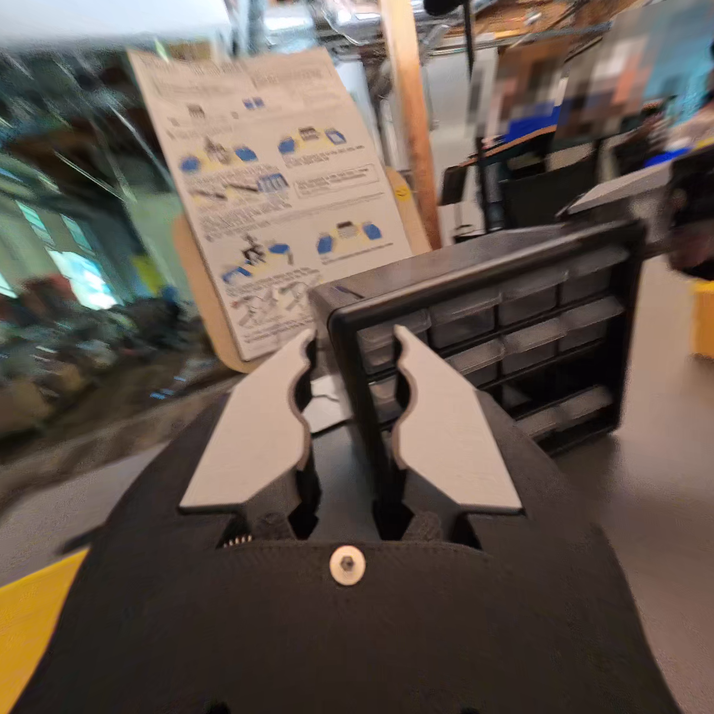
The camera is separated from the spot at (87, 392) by 3.60 m.
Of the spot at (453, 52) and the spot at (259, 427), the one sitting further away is the spot at (453, 52).
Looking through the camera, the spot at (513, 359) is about 0.26 m away.
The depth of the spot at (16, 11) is 1.68 m.
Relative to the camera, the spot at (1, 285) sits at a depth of 3.87 m.
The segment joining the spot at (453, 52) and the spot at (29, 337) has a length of 6.23 m.
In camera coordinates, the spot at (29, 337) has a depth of 3.02 m.
